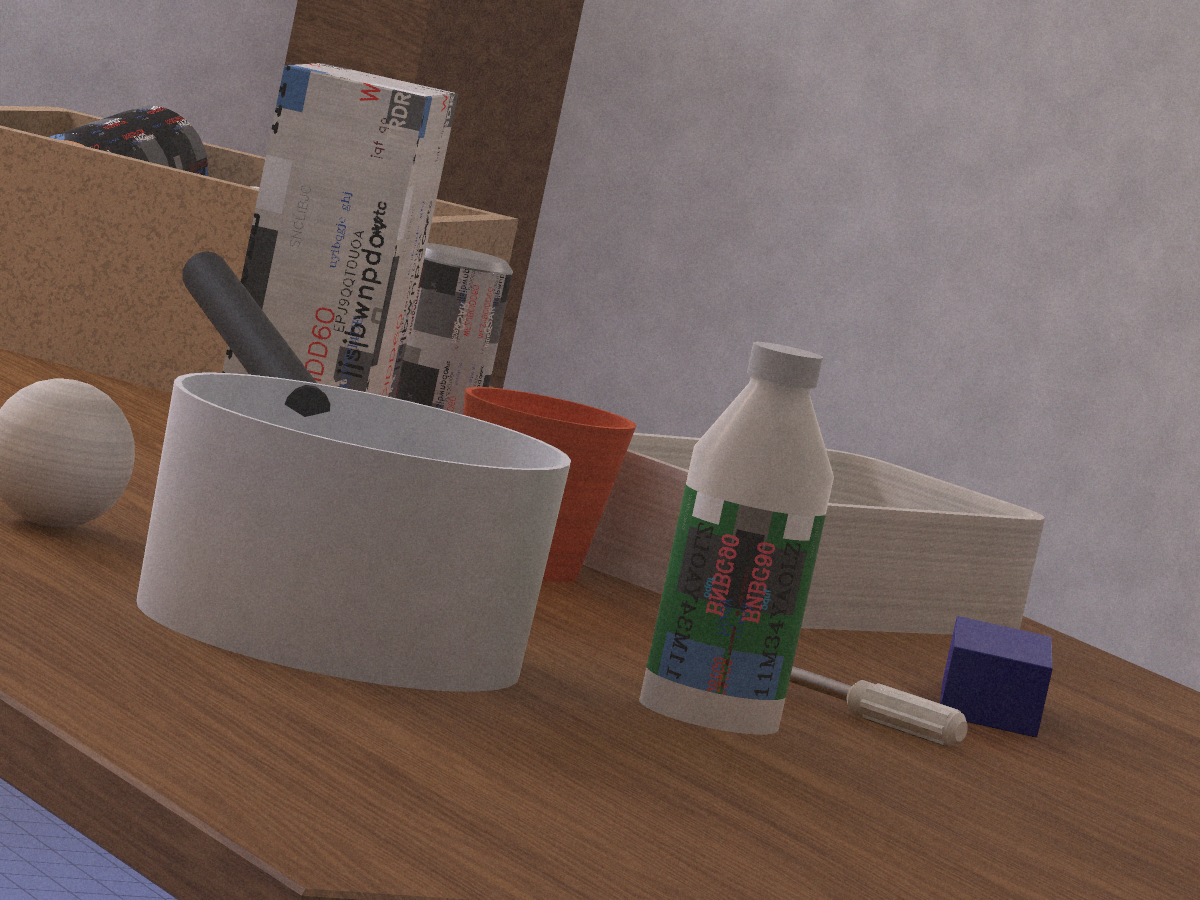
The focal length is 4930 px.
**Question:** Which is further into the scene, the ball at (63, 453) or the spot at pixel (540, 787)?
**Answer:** the ball at (63, 453)

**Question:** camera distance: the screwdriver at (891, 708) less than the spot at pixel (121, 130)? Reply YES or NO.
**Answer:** YES

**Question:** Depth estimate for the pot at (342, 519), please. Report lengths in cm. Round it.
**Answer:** about 199 centimeters

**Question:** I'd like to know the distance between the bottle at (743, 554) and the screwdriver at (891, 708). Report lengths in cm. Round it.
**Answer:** about 13 centimeters

